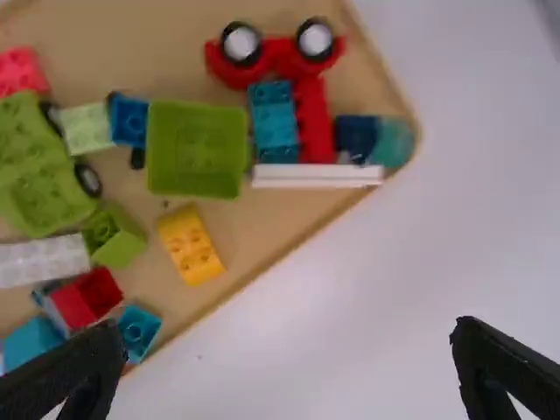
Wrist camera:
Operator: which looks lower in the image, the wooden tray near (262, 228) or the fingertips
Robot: The fingertips.
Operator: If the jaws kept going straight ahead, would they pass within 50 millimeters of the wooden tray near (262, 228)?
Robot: No.
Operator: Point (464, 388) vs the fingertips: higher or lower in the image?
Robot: Lower.
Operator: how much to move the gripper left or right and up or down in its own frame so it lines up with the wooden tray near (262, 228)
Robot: Left: 2.2 centimeters, then down: 6.9 centimeters.
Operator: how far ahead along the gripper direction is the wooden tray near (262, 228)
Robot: 18.8 centimeters.
